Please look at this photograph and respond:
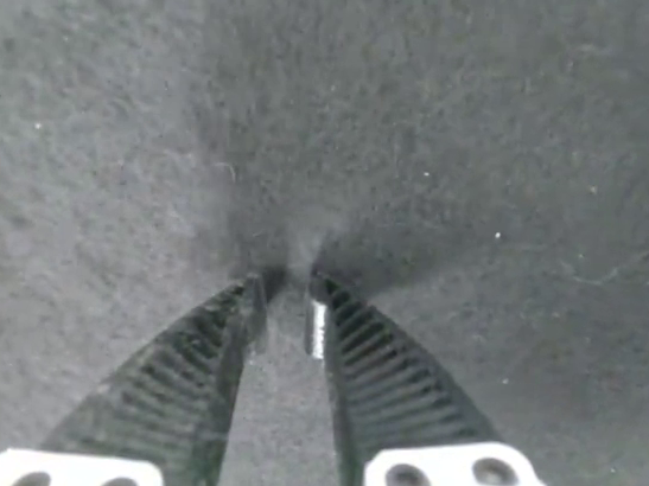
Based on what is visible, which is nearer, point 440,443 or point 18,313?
point 440,443

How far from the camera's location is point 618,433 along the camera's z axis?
0.133 meters

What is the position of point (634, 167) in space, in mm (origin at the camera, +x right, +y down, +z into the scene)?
(61, -15, 106)

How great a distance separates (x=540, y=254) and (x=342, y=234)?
42 millimetres

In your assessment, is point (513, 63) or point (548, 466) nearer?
point (513, 63)

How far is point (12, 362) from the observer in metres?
0.132

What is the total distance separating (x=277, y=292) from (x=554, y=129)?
2.61 inches

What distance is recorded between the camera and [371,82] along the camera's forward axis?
3.98 inches

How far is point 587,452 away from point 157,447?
10.8cm

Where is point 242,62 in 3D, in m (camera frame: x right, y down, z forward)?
(-0.015, -0.034, 0.101)

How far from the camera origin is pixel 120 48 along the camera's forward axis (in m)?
0.100

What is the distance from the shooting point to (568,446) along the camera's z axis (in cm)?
13.6

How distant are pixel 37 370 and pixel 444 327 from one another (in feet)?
0.327

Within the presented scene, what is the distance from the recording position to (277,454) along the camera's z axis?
140 mm

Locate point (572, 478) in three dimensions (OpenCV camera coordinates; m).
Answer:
(0.064, 0.060, 0.140)

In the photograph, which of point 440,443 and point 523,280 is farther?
point 523,280

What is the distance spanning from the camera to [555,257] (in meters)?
0.115

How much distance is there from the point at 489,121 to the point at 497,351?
54mm

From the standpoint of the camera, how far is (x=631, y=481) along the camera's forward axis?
14.0cm

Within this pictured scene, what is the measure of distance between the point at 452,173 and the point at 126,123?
66 millimetres

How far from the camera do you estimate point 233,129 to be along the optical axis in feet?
0.347
